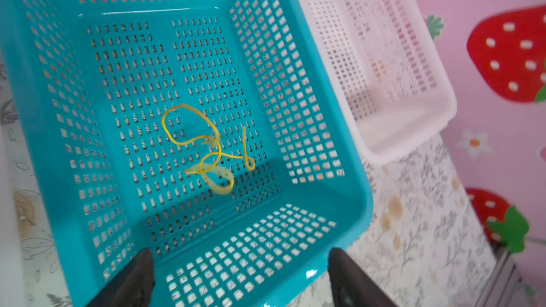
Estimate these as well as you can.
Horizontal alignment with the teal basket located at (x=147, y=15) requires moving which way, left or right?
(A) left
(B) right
(A)
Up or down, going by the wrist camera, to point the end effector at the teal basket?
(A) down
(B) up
(B)
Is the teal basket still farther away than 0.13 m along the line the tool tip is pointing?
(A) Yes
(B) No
(A)
